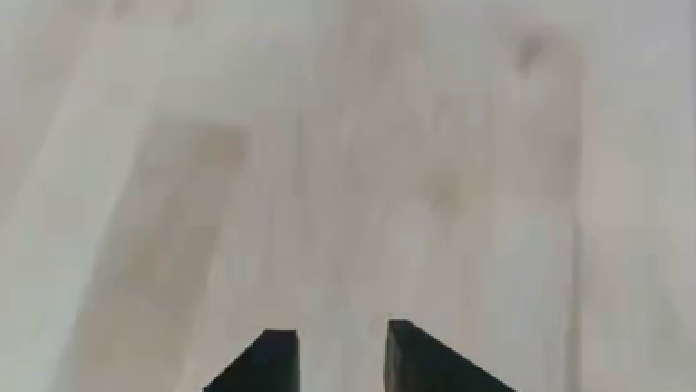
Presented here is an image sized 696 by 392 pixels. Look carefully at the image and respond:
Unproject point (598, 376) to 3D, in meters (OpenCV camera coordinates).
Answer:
(0.083, 0.061, 0.202)

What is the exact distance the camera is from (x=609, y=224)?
0.744 feet

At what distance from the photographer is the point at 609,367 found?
20.4cm

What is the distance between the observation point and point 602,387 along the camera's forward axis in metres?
0.200

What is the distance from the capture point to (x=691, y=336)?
211 mm

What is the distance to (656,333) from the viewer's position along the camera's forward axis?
21.0cm

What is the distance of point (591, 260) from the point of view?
22.0 cm

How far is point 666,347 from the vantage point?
208mm

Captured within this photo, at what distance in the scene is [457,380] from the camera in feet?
0.263

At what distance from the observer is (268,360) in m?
0.085
